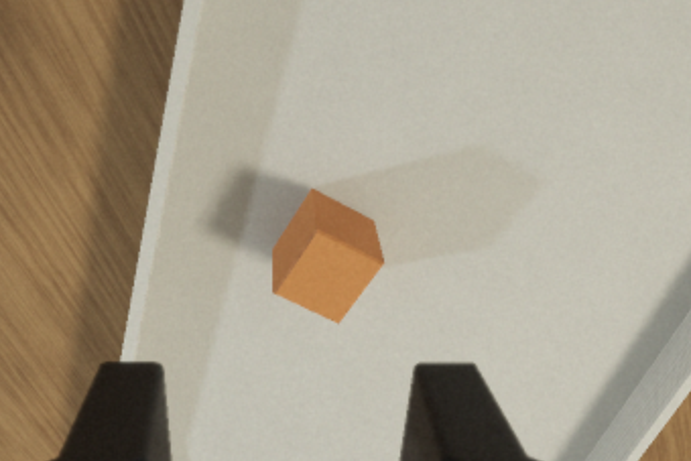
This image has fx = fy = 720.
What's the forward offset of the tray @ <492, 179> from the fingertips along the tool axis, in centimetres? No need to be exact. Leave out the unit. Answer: 11
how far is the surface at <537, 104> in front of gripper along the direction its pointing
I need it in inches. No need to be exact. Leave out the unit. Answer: 4
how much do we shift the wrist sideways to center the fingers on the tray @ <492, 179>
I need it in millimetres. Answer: right 65
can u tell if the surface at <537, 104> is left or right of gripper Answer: right
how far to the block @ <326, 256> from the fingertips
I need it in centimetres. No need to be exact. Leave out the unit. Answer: 9
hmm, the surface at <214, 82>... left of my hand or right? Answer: left
